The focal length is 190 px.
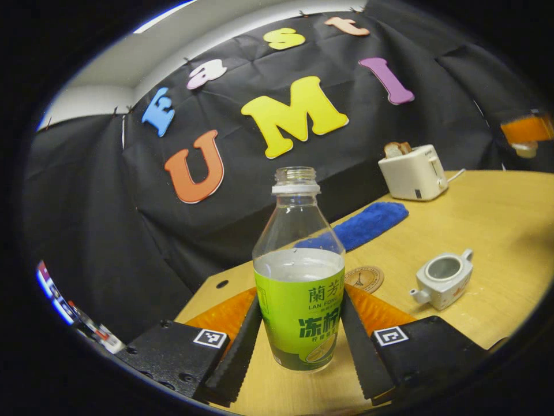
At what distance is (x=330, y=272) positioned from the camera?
0.09m

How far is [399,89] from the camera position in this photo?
445 mm

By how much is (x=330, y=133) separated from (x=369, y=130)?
0.491ft

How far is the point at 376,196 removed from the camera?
23.67 inches

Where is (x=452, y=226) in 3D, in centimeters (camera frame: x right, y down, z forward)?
(35.6, 4.2, 24.2)

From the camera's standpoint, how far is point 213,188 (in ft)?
2.21

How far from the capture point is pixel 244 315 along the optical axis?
0.299 ft

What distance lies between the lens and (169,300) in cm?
60.4

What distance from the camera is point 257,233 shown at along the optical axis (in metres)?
0.67

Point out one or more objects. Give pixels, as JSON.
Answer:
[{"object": "round brown coaster", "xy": [363, 278]}, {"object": "water bottle", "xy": [299, 272]}, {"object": "white teapot", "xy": [443, 279]}]

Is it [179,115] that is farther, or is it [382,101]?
[179,115]

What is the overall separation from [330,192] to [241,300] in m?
0.54

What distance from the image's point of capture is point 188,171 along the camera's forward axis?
696mm

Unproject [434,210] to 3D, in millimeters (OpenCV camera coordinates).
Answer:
(395, 6, 337)

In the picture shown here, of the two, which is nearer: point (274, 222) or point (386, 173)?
point (274, 222)

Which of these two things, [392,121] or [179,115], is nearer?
[392,121]

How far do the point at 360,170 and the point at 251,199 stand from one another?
40.2 centimetres

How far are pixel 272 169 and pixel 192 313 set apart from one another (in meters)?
0.59
